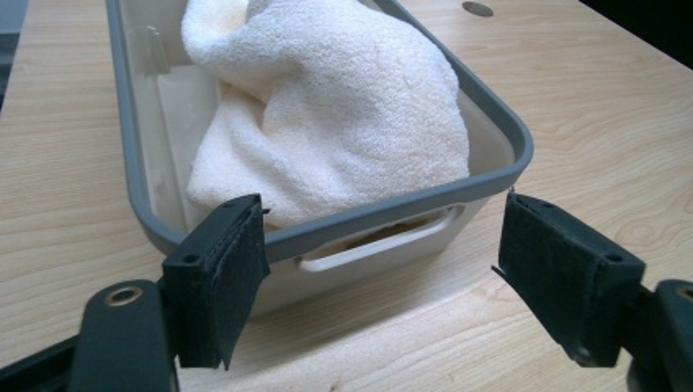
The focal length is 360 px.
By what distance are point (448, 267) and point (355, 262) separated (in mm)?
93

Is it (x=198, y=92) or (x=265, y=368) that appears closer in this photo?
(x=265, y=368)

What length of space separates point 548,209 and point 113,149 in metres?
0.275

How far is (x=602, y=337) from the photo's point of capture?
2.74 inches

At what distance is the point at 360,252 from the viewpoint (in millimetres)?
169

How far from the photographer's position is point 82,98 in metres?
0.279

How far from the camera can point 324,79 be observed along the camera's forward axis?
0.167 m

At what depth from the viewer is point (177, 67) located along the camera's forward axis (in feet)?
1.028

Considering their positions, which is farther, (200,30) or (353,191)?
(200,30)

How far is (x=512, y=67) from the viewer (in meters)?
0.426

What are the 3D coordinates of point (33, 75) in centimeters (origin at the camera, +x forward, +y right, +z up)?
(28.6, -25.4, 9.8)

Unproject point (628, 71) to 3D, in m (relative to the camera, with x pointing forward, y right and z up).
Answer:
(0.473, 0.379, 0.169)

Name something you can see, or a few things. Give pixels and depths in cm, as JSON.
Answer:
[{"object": "bin", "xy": [481, 175], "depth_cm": 16.2}, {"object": "towel", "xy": [327, 105], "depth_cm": 17.6}]

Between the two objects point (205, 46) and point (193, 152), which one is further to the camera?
point (193, 152)

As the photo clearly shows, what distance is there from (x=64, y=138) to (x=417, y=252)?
25.8cm

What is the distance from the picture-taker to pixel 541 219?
0.272ft

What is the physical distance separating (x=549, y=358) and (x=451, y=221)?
10.6 cm

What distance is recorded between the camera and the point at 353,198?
168 millimetres
